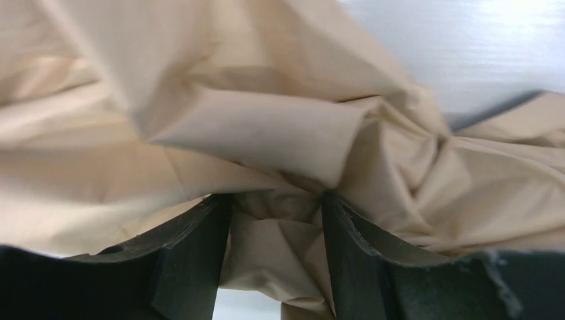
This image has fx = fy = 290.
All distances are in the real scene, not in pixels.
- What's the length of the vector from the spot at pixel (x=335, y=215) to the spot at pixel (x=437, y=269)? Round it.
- 3 in.
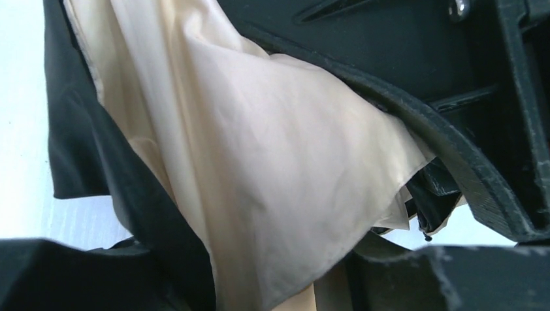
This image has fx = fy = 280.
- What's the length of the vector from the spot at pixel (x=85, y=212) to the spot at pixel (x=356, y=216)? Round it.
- 5 in.
